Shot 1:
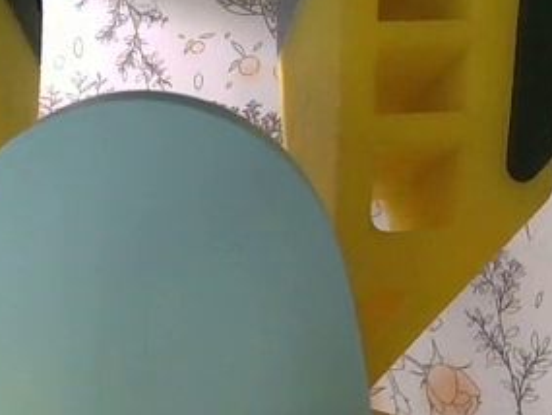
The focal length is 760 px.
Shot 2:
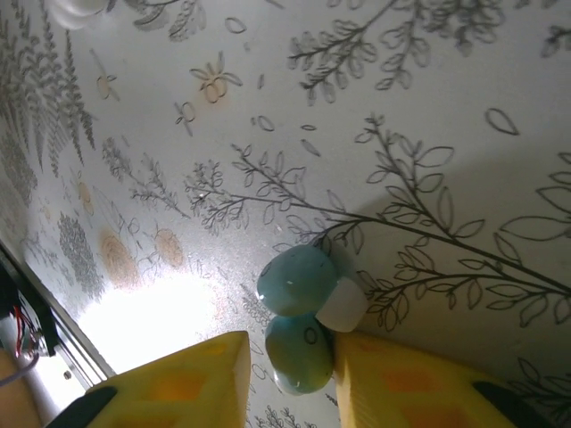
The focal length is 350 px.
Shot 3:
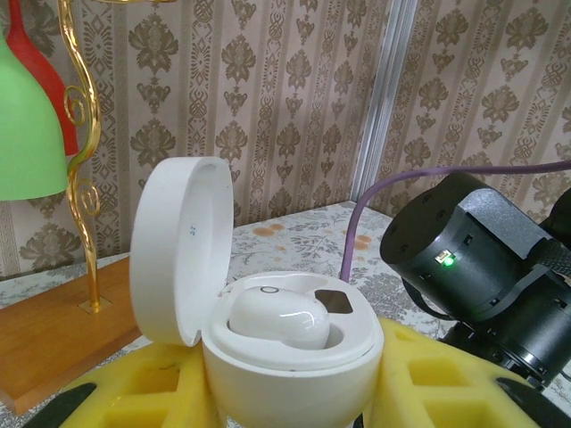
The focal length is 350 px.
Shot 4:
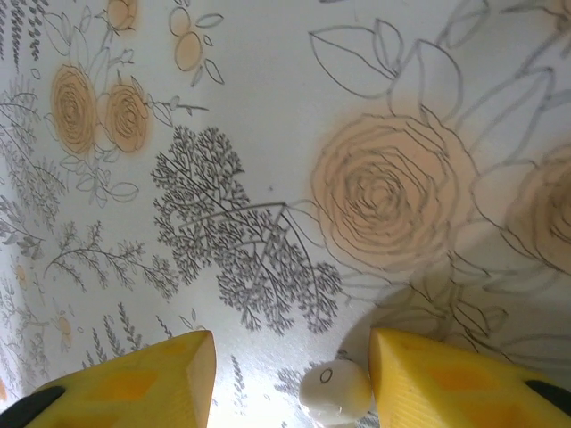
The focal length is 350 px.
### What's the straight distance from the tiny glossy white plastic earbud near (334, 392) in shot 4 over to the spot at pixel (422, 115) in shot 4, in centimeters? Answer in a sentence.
The segment joining the tiny glossy white plastic earbud near (334, 392) in shot 4 and the spot at pixel (422, 115) in shot 4 has a length of 7.4cm.

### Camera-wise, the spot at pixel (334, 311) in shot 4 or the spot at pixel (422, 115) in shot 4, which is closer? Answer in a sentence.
For the spot at pixel (334, 311) in shot 4 versus the spot at pixel (422, 115) in shot 4, closer to the camera is the spot at pixel (422, 115) in shot 4.

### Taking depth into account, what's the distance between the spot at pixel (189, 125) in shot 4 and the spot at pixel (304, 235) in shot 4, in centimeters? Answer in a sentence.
The direct distance between the spot at pixel (189, 125) in shot 4 and the spot at pixel (304, 235) in shot 4 works out to 5.6cm.

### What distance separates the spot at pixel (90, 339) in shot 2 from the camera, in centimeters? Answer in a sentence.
The range from the camera to the spot at pixel (90, 339) in shot 2 is 26.3cm.

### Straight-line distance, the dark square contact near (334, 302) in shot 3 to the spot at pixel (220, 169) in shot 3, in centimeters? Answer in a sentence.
The distance of the dark square contact near (334, 302) in shot 3 from the spot at pixel (220, 169) in shot 3 is about 4.4cm.

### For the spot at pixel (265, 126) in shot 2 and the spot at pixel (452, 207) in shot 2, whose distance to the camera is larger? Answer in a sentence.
Comparing the spot at pixel (452, 207) in shot 2 and the spot at pixel (265, 126) in shot 2, the more distant object is the spot at pixel (265, 126) in shot 2.

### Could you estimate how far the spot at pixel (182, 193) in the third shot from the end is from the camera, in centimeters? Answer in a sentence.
The image puts the spot at pixel (182, 193) in the third shot from the end at a depth of 11.8cm.

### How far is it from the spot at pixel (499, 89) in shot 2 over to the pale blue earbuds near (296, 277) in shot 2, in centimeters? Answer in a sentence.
The straight-line distance between the spot at pixel (499, 89) in shot 2 and the pale blue earbuds near (296, 277) in shot 2 is 5.2cm.

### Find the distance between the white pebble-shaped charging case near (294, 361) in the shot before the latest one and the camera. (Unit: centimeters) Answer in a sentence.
The distance from the camera to the white pebble-shaped charging case near (294, 361) in the shot before the latest one is 5.9cm.

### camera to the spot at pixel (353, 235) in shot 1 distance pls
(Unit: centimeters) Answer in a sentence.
The spot at pixel (353, 235) in shot 1 appears at a camera distance of 8.8cm.

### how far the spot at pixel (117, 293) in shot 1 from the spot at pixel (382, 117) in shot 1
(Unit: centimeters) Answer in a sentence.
As the crow flies, the spot at pixel (117, 293) in shot 1 to the spot at pixel (382, 117) in shot 1 is 3.7cm.

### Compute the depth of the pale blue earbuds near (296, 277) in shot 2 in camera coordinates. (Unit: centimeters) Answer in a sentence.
The distance between the lens and the pale blue earbuds near (296, 277) in shot 2 is 7.8cm.

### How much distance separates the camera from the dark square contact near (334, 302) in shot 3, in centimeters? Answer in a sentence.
Seen from the camera, the dark square contact near (334, 302) in shot 3 lies at a depth of 8.6cm.

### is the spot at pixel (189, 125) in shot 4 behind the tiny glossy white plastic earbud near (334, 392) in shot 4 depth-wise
Yes.

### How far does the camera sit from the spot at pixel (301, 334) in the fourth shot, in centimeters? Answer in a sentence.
The spot at pixel (301, 334) in the fourth shot appears at a camera distance of 10.8cm.

